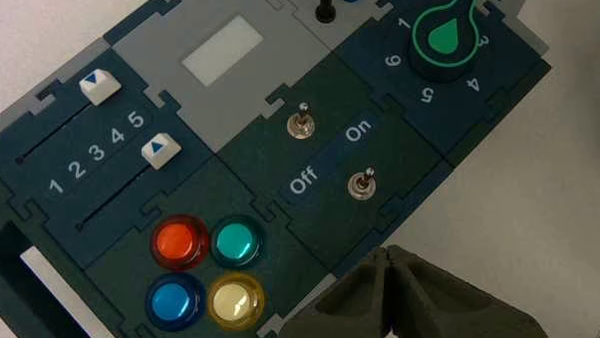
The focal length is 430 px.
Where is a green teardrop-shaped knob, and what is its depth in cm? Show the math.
Pixel: (446, 35)
Opposite edges: (412, 32), (477, 32)
Span in the image = 477 - 412 = 65 px
True span: about 4.1 cm
Distance from the camera = focal length * true span / span in the image = 430 * 4.1 / 65 = 27.1 cm
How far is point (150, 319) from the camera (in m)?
0.236
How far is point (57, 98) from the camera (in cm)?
26.3
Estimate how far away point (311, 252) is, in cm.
25.4
